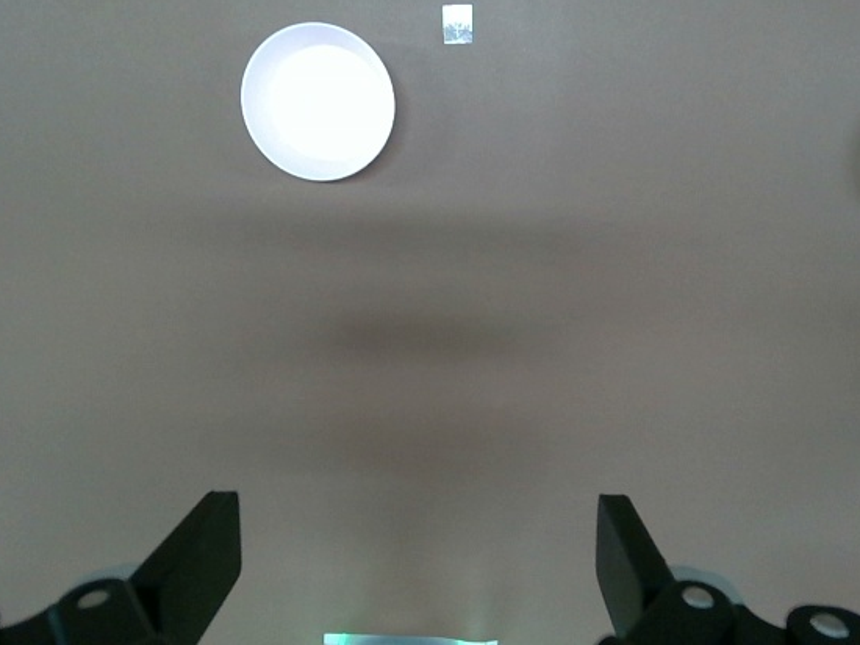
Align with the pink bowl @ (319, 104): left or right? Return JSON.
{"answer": "left"}
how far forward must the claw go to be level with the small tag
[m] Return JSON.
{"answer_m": 0.357}
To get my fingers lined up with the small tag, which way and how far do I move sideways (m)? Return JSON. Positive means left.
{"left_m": -0.009}
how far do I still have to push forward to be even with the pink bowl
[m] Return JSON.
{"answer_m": 0.365}
